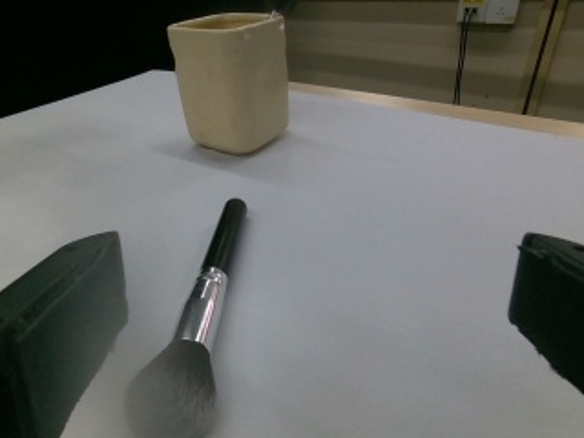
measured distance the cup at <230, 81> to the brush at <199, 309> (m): 0.20
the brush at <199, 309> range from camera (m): 0.19
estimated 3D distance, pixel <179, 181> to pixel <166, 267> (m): 0.11
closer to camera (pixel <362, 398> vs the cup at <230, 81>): pixel <362, 398>
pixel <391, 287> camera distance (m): 0.22
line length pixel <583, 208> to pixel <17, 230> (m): 0.39
